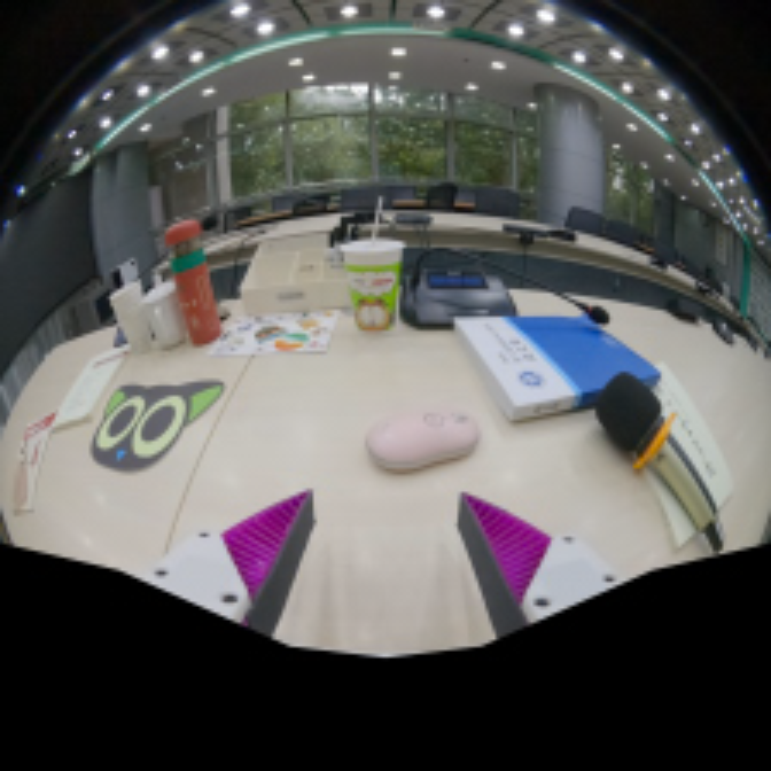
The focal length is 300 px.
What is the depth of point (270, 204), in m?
3.99
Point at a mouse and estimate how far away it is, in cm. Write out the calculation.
Position in the image: (414, 438)
Edge pixels: (366, 440), (476, 440)
Span in pixels = 476 - 366 = 110 px
Actual span ~ 9.9 cm
Depth = focal length * actual span / span in pixels = 300 * 9.9 / 110 = 27.0 cm
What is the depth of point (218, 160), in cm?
326.3
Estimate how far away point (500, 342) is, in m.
0.38
